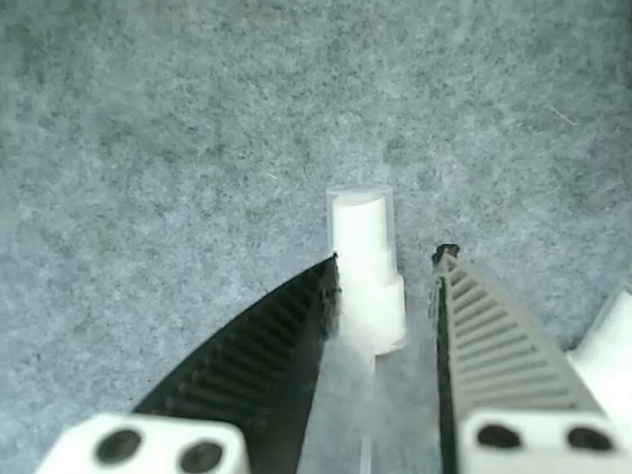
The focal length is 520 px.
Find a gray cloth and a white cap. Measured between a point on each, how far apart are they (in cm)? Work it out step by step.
Gray cloth: pixel (190, 74), depth ≈ 14.6 cm
White cap: pixel (359, 209), depth ≈ 13.0 cm
Offset in the image plane ≈ 6.0 cm
Depth offset = 14.6 - 13.0 = 1.6 cm
Distance = √(offset in the image plane² + depth offset²) = √(6.0² + 1.6²) = 6.2 cm
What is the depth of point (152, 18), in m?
0.144
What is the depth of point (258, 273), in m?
0.156
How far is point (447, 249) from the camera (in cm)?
14.1
